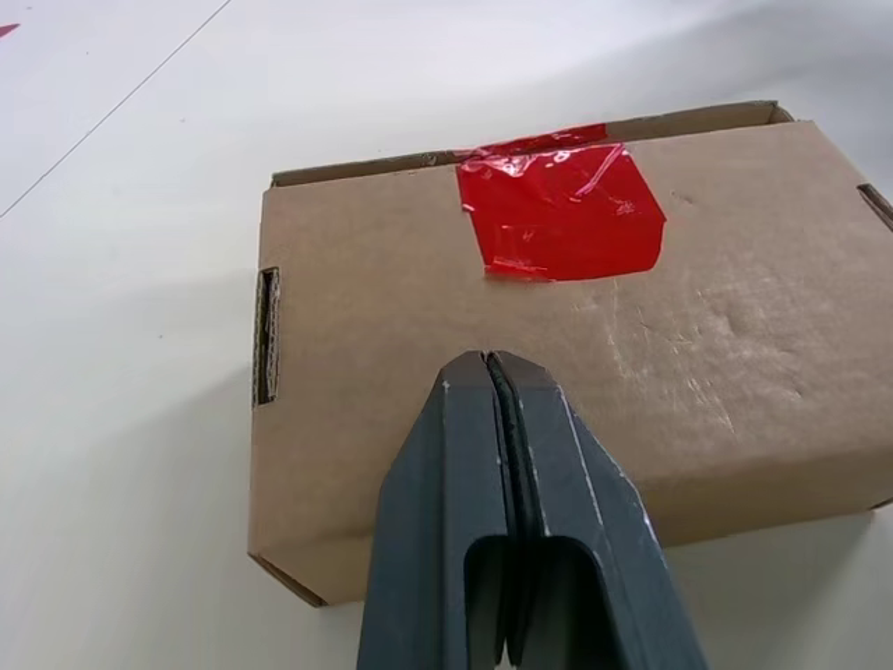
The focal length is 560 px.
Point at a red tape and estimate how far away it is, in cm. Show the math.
Position in the image: (563, 210)
Endpoints: (474, 226), (650, 191)
Span in pixels = sqrt((650 - 474)^2 + (226 - 191)^2) = 179 px
Physical span ≈ 4.1 cm
Distance = focal length * physical span / span in pixels = 560 * 4.1 / 179 = 12.8 cm
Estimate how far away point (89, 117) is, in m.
0.27
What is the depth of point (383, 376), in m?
0.10
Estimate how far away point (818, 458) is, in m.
0.09
